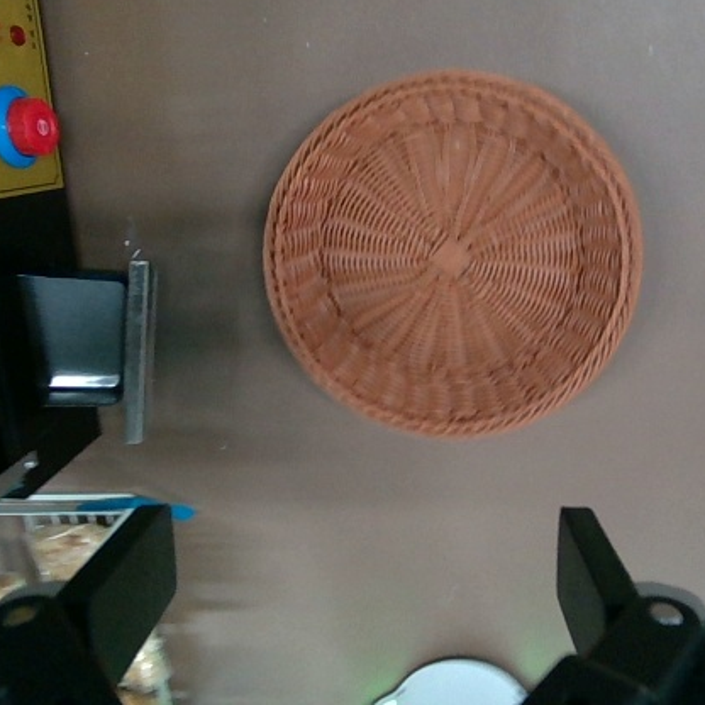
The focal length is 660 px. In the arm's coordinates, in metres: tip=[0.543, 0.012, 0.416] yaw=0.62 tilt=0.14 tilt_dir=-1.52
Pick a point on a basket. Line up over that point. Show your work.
Basket: at (453, 251)
Spot straight below the gripper: (438, 234)
Gap right in the picture ≈ 0.012 m
Gap up in the picture ≈ -0.014 m
Picture right, in the arm's axes = (cos(yaw), sin(yaw)) = (cos(0.62), sin(0.62)) = (0.814, 0.581)
Picture up, in the arm's axes = (-sin(yaw), cos(yaw)) = (-0.581, 0.814)
Move = gap right × picture right + gap up × picture up = 0.012 × (0.814, 0.581) + (-0.014) × (-0.581, 0.814) = (0.018, -0.004) m
New position = tip + move = (0.543, 0.012) + (0.018, -0.004) = (0.561, 0.008) m
Distance to move = √(0.018² + (-0.004)²) = 0.018 m
Already lined up (within 0.02 m)? 0.018 < 0.02, so yes
